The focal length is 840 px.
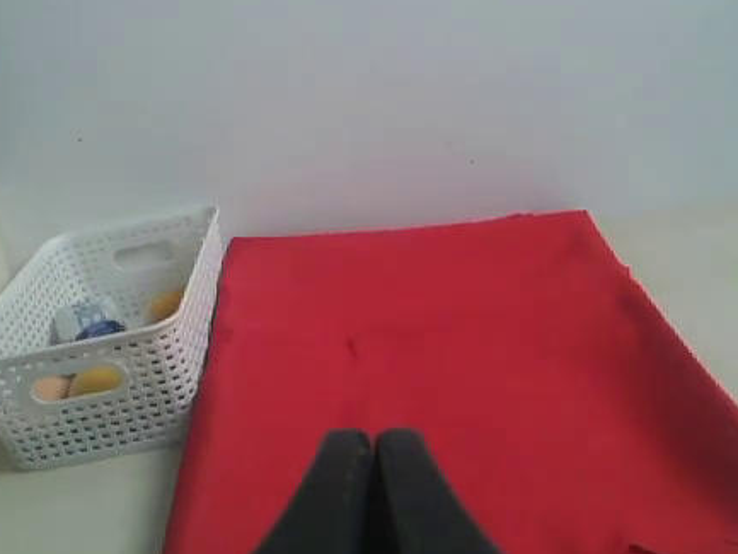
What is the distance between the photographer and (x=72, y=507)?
49.5 centimetres

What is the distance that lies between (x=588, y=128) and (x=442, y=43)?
138 millimetres

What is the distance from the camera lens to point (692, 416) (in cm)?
44.3

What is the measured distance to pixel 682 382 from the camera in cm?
46.4

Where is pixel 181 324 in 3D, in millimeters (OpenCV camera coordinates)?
(-115, 29, 515)

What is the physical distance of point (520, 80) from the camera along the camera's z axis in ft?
2.140

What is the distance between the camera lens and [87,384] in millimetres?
517

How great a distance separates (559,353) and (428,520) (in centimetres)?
45.3

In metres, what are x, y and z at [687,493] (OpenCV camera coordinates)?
(0.152, 0.103, 0.406)

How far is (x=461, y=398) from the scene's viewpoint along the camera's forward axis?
508 mm

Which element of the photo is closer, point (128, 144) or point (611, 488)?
point (611, 488)

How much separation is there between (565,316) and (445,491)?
47.9 centimetres

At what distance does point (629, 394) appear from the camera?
0.479 m

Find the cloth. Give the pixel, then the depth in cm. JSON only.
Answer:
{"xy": [507, 377], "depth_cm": 51.9}

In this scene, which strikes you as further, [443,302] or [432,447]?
[443,302]

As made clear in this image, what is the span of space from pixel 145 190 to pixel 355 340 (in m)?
0.228

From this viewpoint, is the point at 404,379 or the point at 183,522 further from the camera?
the point at 404,379

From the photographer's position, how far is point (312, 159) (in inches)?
26.56
